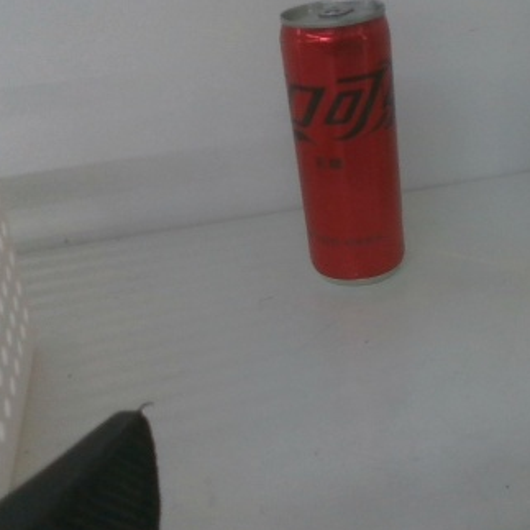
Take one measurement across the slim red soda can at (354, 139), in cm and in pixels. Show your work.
True size ≈ 5.2 cm
Edge pixels: (296, 144), (396, 136)
Apparent size = √((396 - 296)² + (144 - 136)²) = 100 px
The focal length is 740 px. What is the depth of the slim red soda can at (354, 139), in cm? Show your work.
Depth = focal length · true size / apparent size = 740 · 5.2 / 100 = 38.5 cm
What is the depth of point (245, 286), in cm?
43.7
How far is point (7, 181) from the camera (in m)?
0.474
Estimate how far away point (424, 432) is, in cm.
31.7
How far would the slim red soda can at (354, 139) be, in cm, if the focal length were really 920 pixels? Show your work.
Depth = focal length · true size / apparent size = 920 · 5.2 / 100 = 47.8 cm
